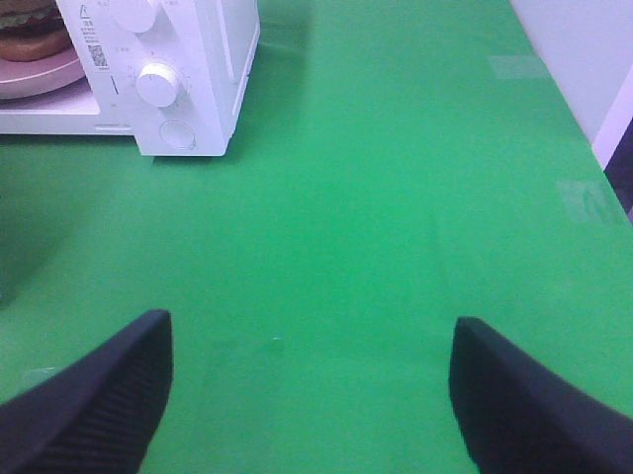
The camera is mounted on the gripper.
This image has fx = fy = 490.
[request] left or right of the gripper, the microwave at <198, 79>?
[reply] From what I can see, left.
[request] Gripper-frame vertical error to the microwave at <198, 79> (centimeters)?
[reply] I'd say 2.9 cm up.
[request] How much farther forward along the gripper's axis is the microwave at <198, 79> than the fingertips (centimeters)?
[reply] I'd say 36.9 cm.
